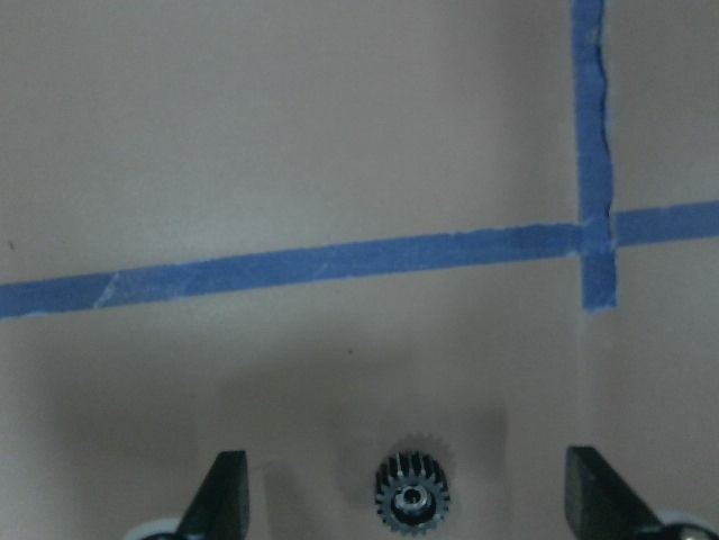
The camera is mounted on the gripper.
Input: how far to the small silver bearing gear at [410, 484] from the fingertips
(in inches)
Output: ~0.5 inches
